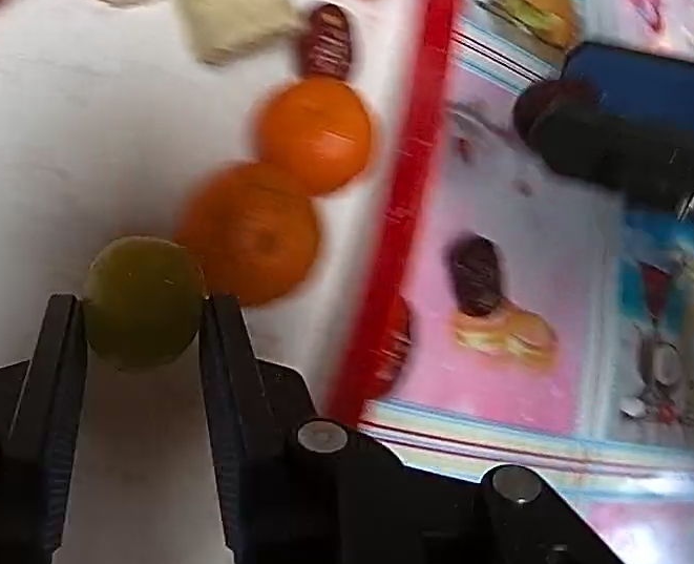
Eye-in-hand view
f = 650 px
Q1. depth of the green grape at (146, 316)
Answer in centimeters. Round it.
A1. 11 cm

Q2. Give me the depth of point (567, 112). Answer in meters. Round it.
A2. 0.13 m

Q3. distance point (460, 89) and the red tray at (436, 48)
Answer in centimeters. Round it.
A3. 4 cm

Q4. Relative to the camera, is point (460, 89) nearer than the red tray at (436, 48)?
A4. No

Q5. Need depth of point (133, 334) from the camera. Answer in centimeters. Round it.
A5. 11 cm

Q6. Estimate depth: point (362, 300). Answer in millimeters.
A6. 187 mm

